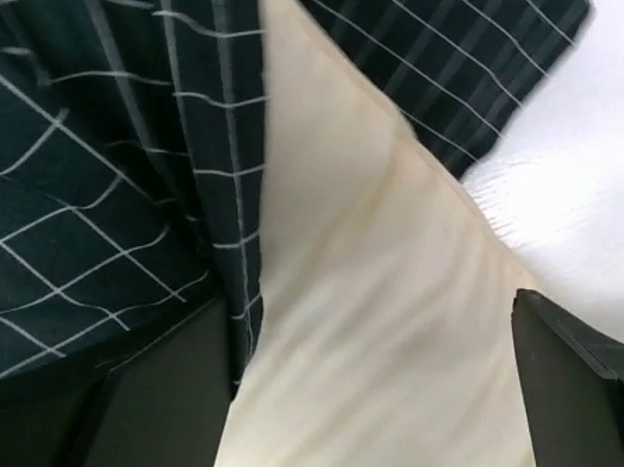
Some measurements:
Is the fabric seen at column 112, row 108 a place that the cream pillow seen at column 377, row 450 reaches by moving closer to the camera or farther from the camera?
closer
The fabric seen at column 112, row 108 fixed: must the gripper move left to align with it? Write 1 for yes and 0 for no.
1
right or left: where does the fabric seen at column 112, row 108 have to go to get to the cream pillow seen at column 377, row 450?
right
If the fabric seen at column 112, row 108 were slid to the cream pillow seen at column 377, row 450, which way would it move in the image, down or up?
down
